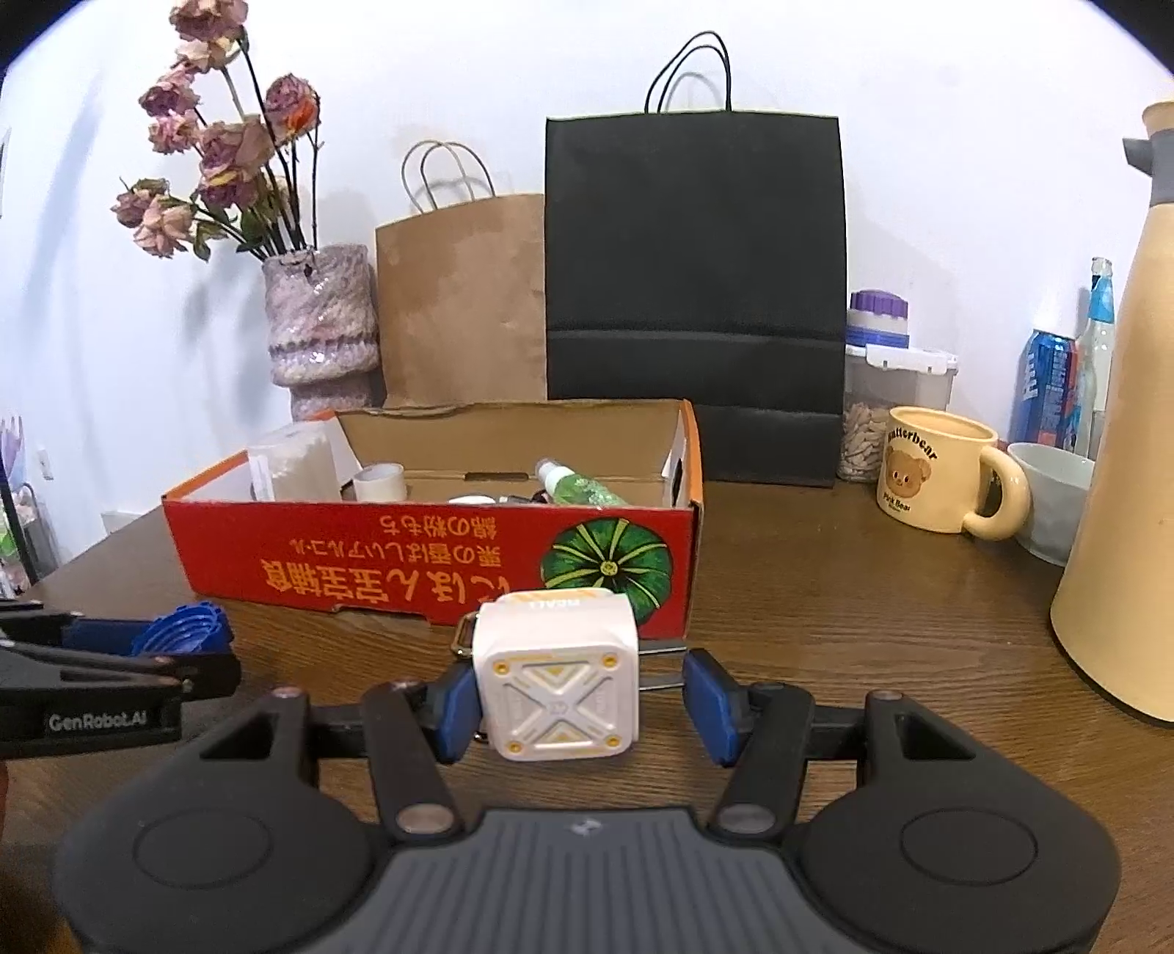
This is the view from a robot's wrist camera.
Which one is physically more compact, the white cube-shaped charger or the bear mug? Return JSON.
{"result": "white cube-shaped charger"}

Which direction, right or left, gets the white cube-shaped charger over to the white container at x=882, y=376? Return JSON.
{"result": "right"}

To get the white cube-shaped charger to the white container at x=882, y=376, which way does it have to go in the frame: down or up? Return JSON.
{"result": "up"}

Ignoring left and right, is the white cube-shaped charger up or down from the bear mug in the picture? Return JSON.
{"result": "down"}

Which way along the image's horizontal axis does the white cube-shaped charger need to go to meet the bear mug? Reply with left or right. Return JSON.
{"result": "right"}

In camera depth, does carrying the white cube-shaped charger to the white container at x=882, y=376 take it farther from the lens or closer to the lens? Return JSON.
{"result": "farther"}

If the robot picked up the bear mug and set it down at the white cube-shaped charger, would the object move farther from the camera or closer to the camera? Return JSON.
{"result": "closer"}

